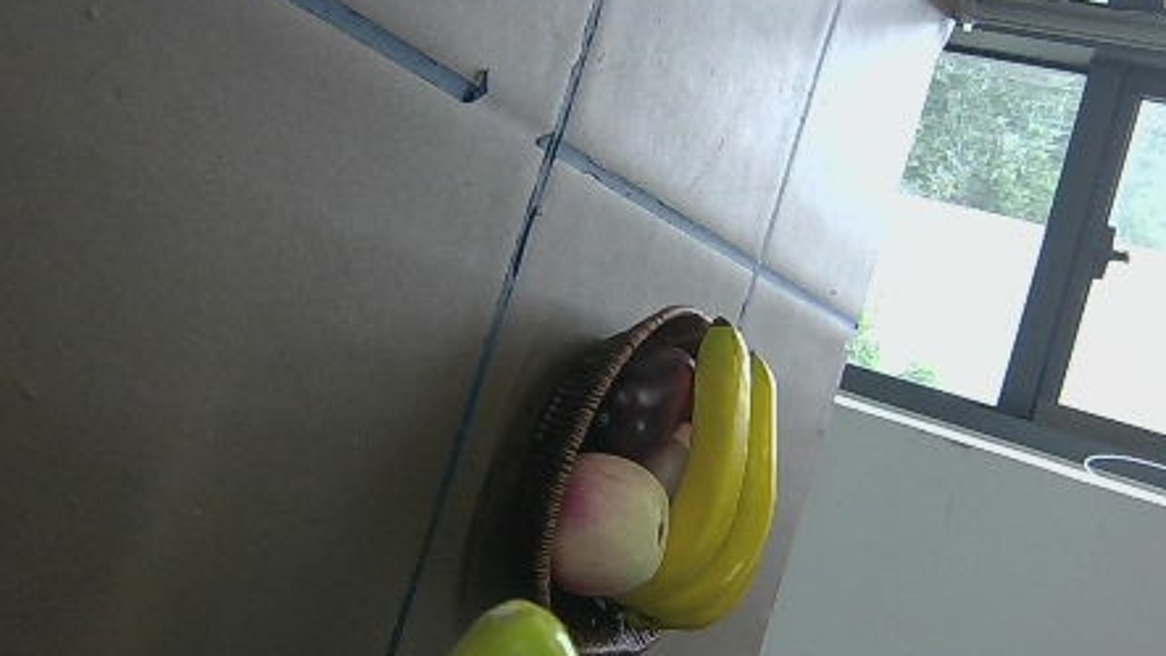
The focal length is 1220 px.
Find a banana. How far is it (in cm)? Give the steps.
Position in the image: (709, 496)
Endpoints: (663, 605), (744, 344)
Size in the image = √((744 − 663)² + (605 − 344)²) = 273 px
True size ≈ 16.6 cm
Depth = focal length × true size ÷ size in the image = 1220 × 16.6 ÷ 273 = 74.2 cm
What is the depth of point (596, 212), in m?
0.706
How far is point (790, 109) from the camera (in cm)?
98.1
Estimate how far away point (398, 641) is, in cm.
61.7
